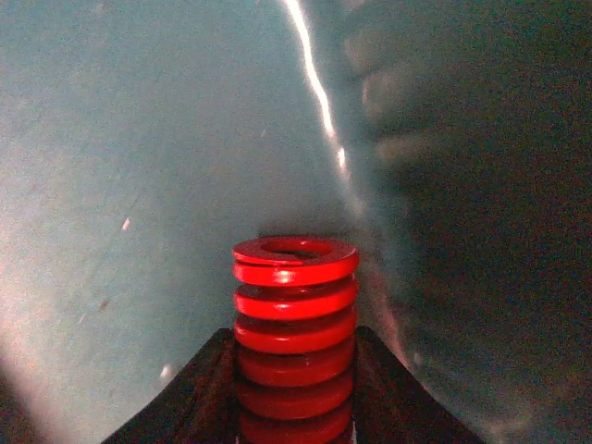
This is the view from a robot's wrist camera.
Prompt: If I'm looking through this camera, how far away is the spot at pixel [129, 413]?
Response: approx. 0.092 m

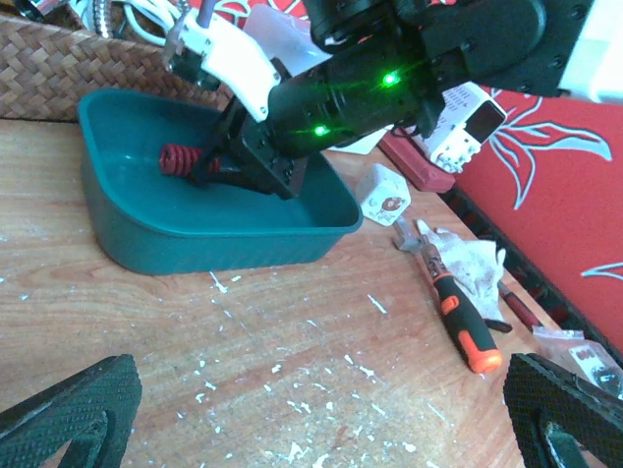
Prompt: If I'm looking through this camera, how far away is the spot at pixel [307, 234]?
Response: approx. 0.320 m

